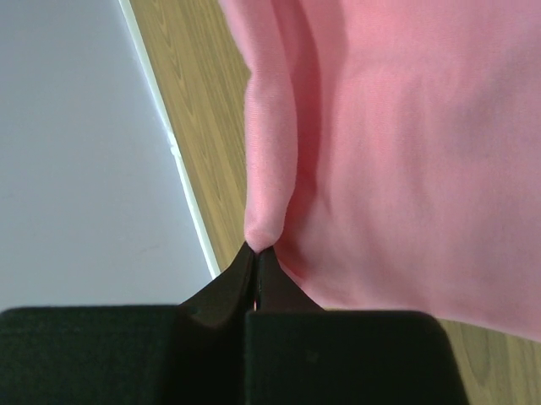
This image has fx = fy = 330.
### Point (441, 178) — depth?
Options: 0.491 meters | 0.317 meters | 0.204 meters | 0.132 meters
0.132 meters

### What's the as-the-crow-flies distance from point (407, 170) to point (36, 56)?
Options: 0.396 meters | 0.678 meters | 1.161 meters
0.396 meters

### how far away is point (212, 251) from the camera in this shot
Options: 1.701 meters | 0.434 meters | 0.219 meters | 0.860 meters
0.434 meters

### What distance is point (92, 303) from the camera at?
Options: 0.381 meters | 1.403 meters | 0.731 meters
0.381 meters

